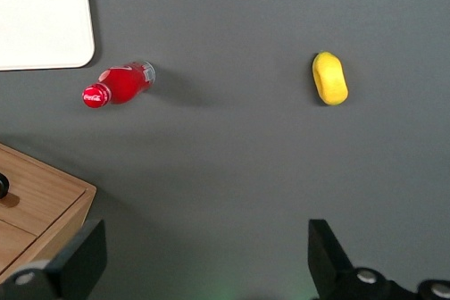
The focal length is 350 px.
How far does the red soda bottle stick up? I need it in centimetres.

17.7

